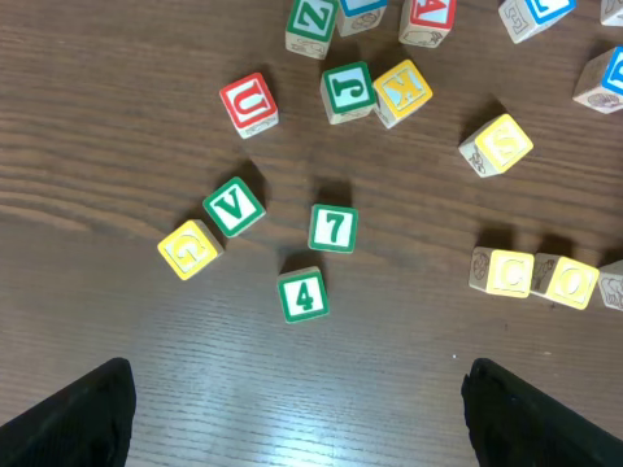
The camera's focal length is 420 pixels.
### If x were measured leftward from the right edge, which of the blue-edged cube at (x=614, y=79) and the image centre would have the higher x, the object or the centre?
the centre

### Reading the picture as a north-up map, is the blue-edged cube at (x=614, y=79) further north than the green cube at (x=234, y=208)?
yes

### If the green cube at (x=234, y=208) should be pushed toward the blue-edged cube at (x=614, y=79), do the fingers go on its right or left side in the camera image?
left

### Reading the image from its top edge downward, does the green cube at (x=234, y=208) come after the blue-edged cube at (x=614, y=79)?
yes

